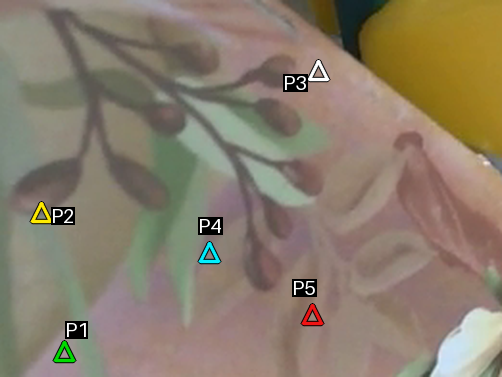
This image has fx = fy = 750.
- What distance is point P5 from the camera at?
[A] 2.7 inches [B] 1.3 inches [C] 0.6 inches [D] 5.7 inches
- A
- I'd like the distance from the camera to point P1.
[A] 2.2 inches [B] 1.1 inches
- A
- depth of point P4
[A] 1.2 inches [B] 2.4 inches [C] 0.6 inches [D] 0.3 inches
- B
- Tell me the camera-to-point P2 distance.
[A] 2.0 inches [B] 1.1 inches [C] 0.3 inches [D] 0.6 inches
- A
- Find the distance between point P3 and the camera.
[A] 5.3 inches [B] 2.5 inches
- B
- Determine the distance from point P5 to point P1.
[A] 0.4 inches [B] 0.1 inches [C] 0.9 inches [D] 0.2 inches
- C
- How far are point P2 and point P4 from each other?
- 0.5 inches.
